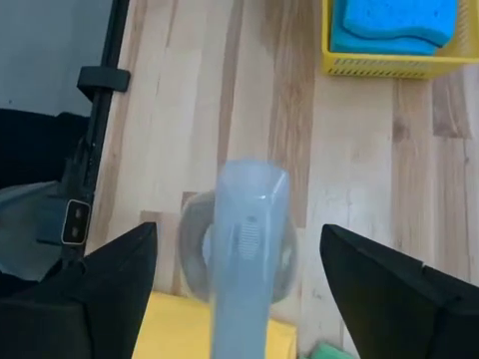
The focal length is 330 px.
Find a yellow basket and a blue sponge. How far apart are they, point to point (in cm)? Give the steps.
Yellow basket: at (463, 51), depth ~ 32.0 cm
Blue sponge: at (379, 19), depth ~ 32.0 cm
Gap in the image plane ~ 8.9 cm
Depth gap = 32.0 - 32.0 = 0.0 cm
Total distance = sqrt(gap in the image plane**2 + depth gap**2) = sqrt(8.9**2 + 0.0**2) = 8.9 cm
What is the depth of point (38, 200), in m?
1.117
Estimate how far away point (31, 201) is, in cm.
111.7
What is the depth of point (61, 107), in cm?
124.8
